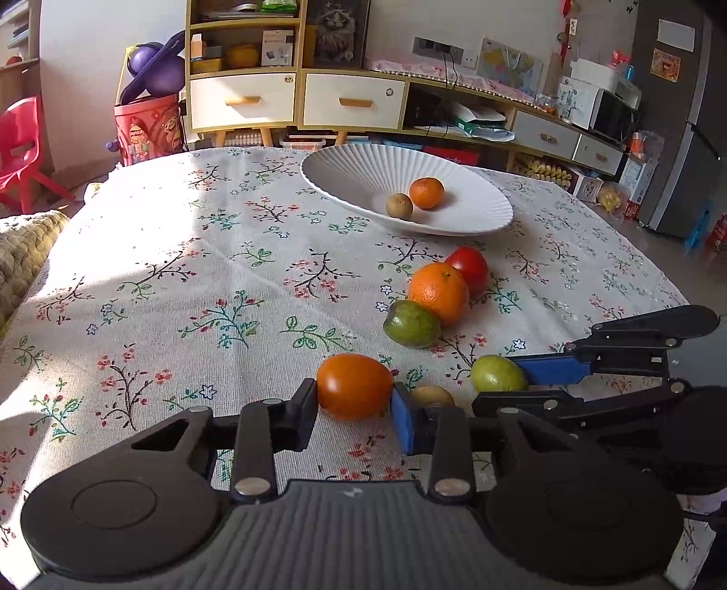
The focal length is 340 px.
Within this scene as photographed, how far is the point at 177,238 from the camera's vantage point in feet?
0.848

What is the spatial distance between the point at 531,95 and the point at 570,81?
274 millimetres

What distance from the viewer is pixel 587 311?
0.847ft

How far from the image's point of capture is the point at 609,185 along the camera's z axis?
4.945 feet

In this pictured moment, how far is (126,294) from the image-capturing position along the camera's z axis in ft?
0.662

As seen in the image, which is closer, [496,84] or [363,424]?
[363,424]

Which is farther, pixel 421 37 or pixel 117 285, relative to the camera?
pixel 421 37

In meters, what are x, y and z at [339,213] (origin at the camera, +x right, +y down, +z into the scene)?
(-0.013, -0.093, 0.315)

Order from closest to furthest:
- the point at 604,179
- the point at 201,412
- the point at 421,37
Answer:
1. the point at 201,412
2. the point at 421,37
3. the point at 604,179

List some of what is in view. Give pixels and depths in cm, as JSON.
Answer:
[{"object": "small brown fruit", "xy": [399, 205], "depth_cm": 29.7}, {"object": "white plate", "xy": [346, 172], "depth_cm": 33.8}, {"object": "orange tomato", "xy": [355, 385], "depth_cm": 13.9}, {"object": "tablecloth", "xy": [182, 272], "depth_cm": 22.7}]

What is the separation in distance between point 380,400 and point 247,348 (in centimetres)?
8.8

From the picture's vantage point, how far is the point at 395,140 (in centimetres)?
123.7

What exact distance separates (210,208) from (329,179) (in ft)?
0.395

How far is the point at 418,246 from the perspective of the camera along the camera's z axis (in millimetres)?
289

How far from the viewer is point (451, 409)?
0.322 feet

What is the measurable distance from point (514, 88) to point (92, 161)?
81.34 inches

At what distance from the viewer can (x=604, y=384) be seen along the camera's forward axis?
19.1 cm

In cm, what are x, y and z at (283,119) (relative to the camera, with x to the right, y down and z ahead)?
(-24.4, -66.6, 102.5)
